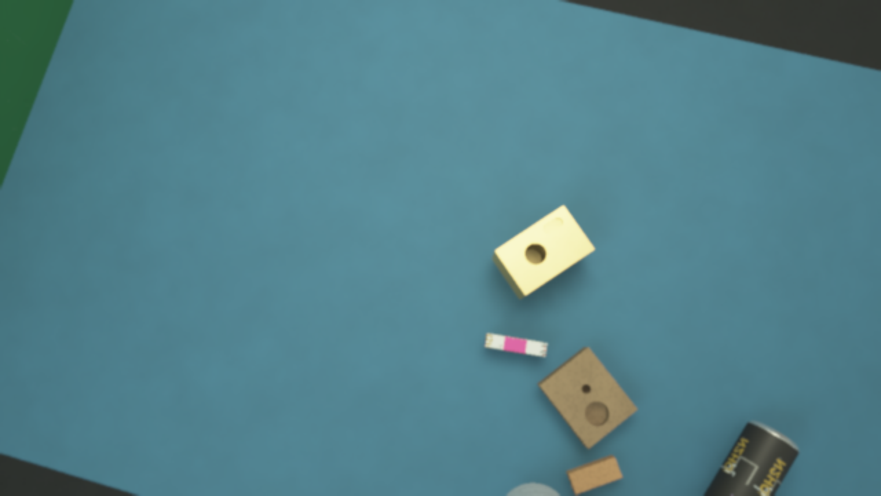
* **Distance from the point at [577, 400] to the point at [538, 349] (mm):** 68 millimetres
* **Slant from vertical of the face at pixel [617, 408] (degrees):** 90°
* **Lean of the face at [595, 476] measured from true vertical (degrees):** 90°
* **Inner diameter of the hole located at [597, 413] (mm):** 26 millimetres
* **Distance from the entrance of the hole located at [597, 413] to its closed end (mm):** 11 millimetres
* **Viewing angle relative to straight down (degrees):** 9°
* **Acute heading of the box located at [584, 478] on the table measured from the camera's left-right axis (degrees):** 19°
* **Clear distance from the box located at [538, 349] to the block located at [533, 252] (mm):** 44 millimetres
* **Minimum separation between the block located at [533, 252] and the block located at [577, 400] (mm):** 84 millimetres
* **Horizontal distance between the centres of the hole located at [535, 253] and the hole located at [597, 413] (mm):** 181 millimetres
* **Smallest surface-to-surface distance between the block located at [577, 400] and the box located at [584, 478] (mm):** 19 millimetres
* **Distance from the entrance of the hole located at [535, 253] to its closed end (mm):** 44 millimetres
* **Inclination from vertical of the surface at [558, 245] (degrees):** 90°
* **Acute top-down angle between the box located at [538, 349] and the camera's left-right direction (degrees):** 9°
